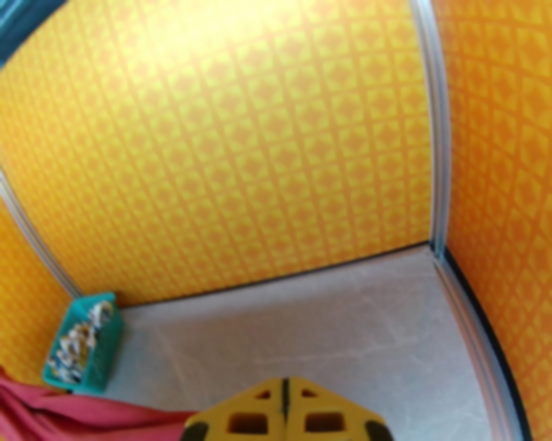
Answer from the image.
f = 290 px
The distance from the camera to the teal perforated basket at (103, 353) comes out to 655 mm.
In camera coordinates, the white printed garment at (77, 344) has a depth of 584 mm.
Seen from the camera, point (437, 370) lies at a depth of 460 mm.
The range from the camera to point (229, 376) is 586 mm.
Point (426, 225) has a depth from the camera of 709 mm.
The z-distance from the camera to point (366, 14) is 408 mm.
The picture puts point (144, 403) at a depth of 558 mm.
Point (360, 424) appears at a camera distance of 59 mm.
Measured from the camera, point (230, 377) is 583 mm away.
